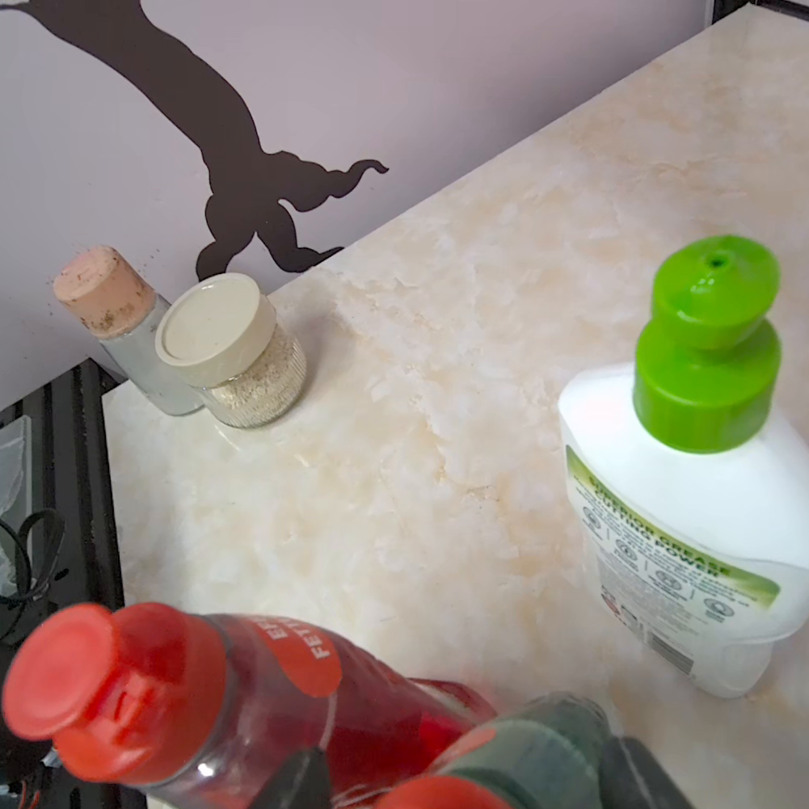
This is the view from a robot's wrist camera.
Suppose the image were accidentally flipped horizontally. Would the green cap at <708, 348> then show up to the left or right of the red bottle at <174, 701>?
Answer: left
In a horizontally mirrored copy of this shot, the green cap at <708, 348> sits on which side of the red bottle at <174, 701>, right or left?
Answer: left
Zoomed in at the top of this image and scrolling down, which of the red bottle at <174, 701> or the green cap at <708, 348> comes into view first?
Answer: the green cap
If paint floods the photo upward from the bottom, does the red bottle at <174, 701> stay clear of it longer than the green cap at <708, 348>?
Answer: no
